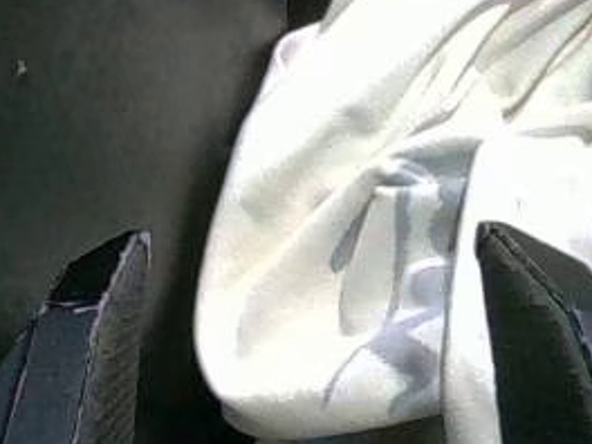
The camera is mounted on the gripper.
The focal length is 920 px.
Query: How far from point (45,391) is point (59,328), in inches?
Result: Around 0.3 inches, point to point.
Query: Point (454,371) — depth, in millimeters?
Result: The camera is 148 millimeters from point (454,371).
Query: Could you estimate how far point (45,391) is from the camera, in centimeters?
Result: Approximately 8.2 centimeters.
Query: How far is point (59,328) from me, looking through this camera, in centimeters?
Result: Approximately 8.9 centimeters.
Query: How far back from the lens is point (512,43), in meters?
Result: Roughly 0.211 meters from the viewpoint.
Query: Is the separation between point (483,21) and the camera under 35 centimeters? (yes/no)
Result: Yes
